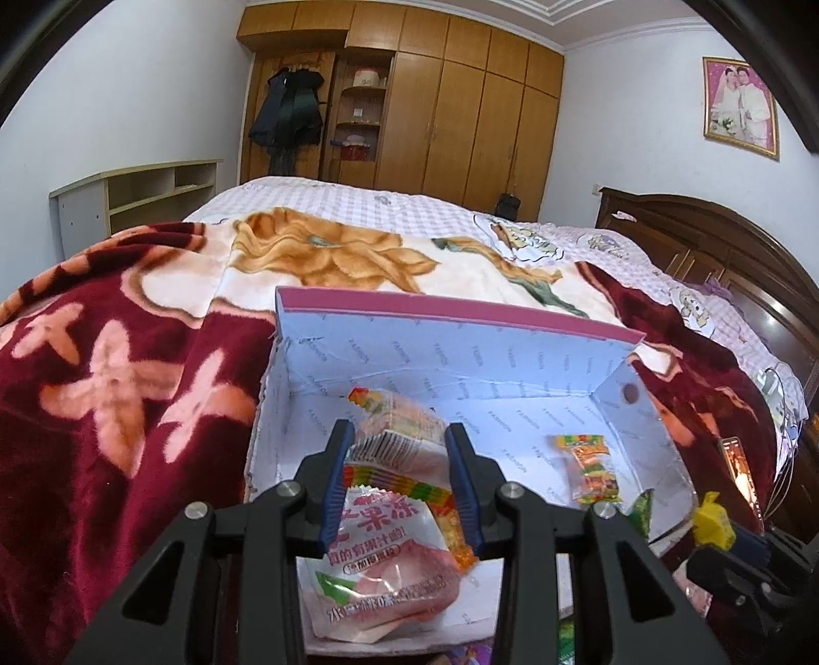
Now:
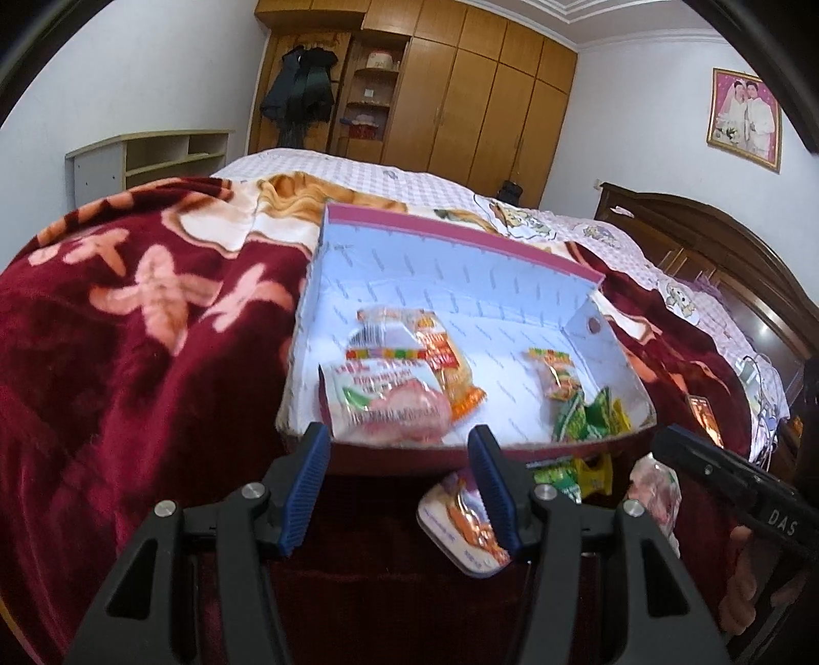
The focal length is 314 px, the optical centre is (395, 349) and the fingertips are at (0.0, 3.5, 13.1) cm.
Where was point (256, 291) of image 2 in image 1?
[210, 399]
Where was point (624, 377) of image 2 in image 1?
[663, 458]
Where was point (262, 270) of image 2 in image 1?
[220, 363]
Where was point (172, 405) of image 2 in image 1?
[129, 558]
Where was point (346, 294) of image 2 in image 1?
[325, 391]
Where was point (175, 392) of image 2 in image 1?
[131, 541]
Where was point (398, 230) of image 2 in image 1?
[382, 315]
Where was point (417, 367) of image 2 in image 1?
[412, 516]
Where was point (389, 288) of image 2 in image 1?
[378, 380]
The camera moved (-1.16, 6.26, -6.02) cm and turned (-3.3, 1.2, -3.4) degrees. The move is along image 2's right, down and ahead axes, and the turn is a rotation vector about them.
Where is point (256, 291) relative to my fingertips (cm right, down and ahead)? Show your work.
In image 1: (210, 399)
Lens distortion: too large to triangulate
Depth ≈ 23.5 cm
Right of the camera ≈ -11.4 cm
Down from the camera ≈ -4.7 cm
Offset = (right, down, depth) - fingertips = (-11.4, -4.7, 23.5) - (0.0, 3.5, 13.1) = (-11.4, -8.2, 10.4) cm
Between the fingers? no
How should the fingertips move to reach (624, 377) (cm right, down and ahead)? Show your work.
In image 1: (663, 458)
Lens distortion: too large to triangulate
Depth ≈ 24.0 cm
Right of the camera ≈ 21.8 cm
Down from the camera ≈ 2.7 cm
Offset = (right, down, depth) - fingertips = (21.8, 2.7, 24.0) - (0.0, 3.5, 13.1) = (21.8, -0.8, 10.9) cm
Between the fingers? no
